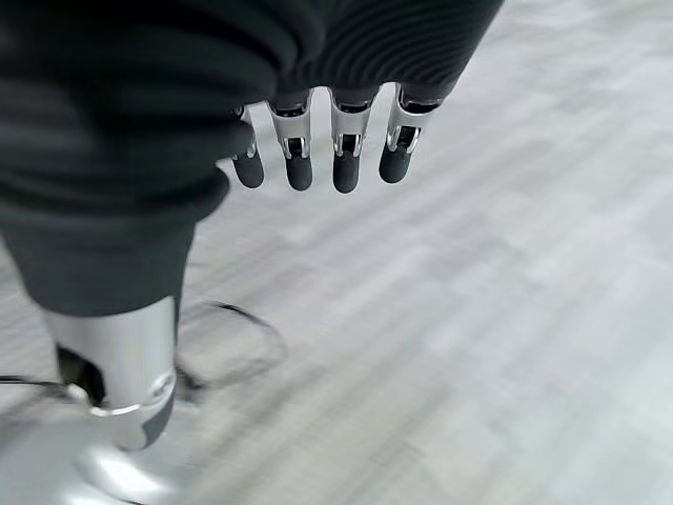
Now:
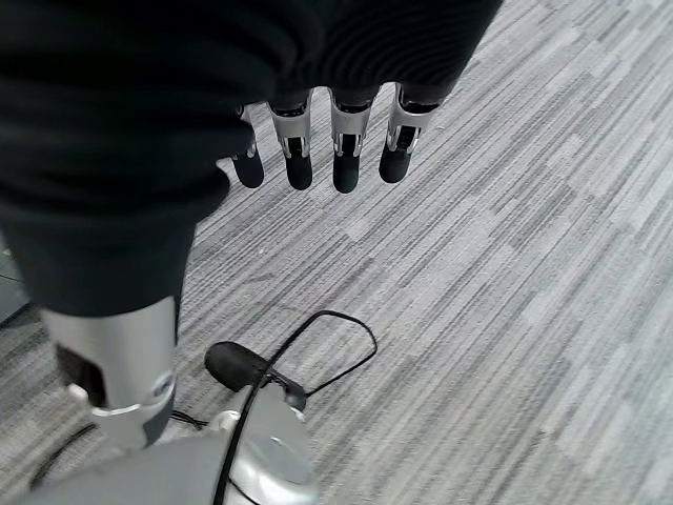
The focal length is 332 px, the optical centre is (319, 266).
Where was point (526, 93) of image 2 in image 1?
[481, 139]
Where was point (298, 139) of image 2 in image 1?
on the gripper
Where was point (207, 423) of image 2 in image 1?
hidden
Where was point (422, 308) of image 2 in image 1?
[338, 321]
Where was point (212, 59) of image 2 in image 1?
on the gripper
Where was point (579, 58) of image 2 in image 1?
[535, 119]
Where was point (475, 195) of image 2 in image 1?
[414, 222]
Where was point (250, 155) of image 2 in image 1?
on the gripper
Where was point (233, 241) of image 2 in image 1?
hidden
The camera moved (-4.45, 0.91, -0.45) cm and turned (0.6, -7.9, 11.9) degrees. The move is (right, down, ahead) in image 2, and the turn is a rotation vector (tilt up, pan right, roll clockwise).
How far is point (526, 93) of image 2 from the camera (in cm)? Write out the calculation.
Same point in image 1: (481, 139)
Lens distortion: small
Without the rotation = (481, 139) rotated by (-0.6, 7.9, -11.9) degrees = (508, 96)
Disparity in x = 508 − 526 = -18 px
Pixels from centre = 508 − 319 = 189 px
Depth = (focal length × move right − pixels from centre × move ahead) / disparity = (332 × (-4.45) − 189 × (-0.45)) / (-18) = (-1477.4 − (-85.05)) / (-18) = -1392.35 / (-18) = 77.4 cm
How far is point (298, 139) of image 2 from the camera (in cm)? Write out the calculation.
Same point in image 1: it moves with the camera, so can't triangulate
Depth by eye ≈ 16.0 cm
